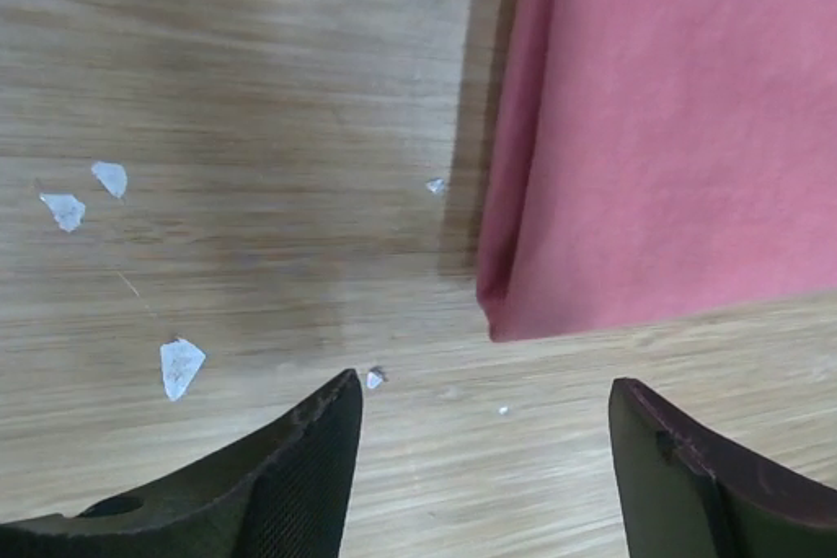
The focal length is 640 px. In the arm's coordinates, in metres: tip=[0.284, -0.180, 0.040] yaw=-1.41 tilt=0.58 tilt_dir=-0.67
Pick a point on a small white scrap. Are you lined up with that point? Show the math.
Small white scrap: at (181, 359)
Where the gripper would land: (443, 328)
Gap right in the picture ≈ -0.064 m
Gap up in the picture ≈ 0.007 m, after correcting for the viewing angle (in raw pixels, the point is below the landing spot)
Picture right, in the arm's axes = (cos(yaw), sin(yaw)) = (cos(-1.41), sin(-1.41)) = (0.160, -0.987)
Picture up, in the arm's axes = (-sin(yaw), cos(yaw)) = (0.987, 0.160)
Move = gap right × picture right + gap up × picture up = -0.064 × (0.160, -0.987) + 0.007 × (0.987, 0.160) = (-0.003, 0.064) m
Target = tip + move = (0.284, -0.180) + (-0.003, 0.064) = (0.281, -0.116) m
Length of the move = √((-0.003)² + 0.064²) = 0.064 m
Lined up (within 0.02 m)? 0.064 ≥ 0.02, so no
